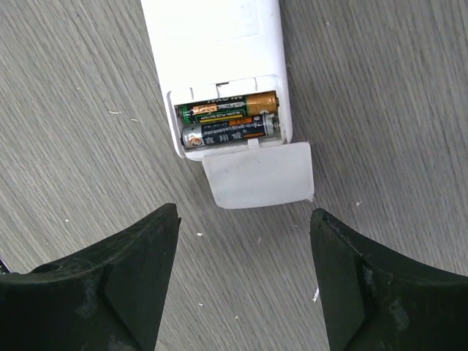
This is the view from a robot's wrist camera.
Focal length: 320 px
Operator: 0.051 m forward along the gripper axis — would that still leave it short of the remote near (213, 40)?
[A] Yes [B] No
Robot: [B] No
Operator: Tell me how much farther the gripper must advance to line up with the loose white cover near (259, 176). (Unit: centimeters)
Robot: 1.3 cm
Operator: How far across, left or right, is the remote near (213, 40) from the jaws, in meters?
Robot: 0.011 m to the left
